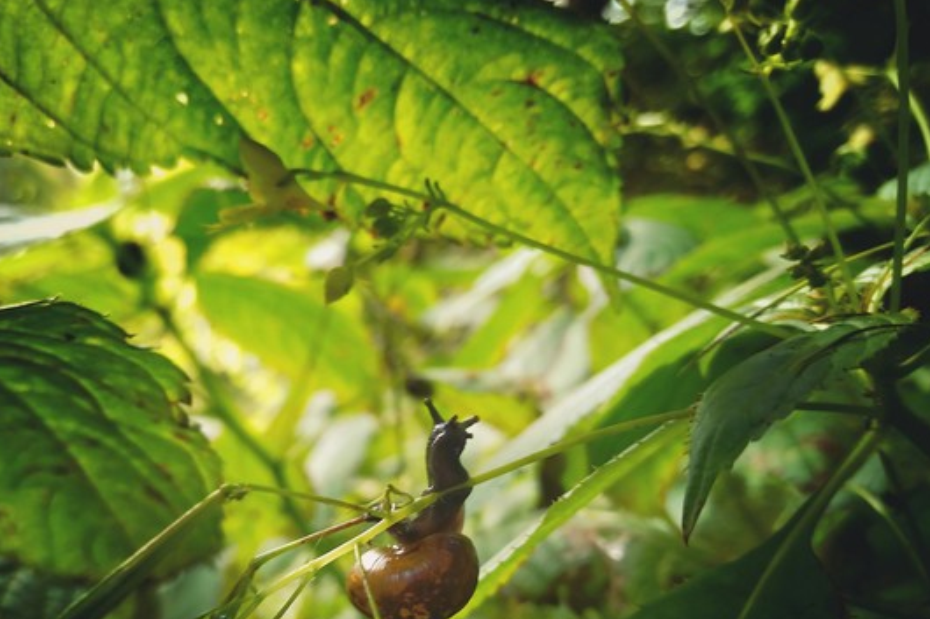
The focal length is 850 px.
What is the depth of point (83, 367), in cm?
12.9
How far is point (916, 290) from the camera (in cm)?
11.5
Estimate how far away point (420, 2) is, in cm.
12.7
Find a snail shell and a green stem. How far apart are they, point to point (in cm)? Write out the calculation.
Snail shell: pixel (416, 581), depth ≈ 11.0 cm
Green stem: pixel (539, 246), depth ≈ 12.5 cm
Offset in the image plane ≈ 5.0 cm
Depth offset = 12.5 - 11.0 = 1.5 cm
Distance = sqrt(offset in the image plane^2 + depth offset^2) = sqrt(5.0^2 + 1.5^2) = 5.2 cm
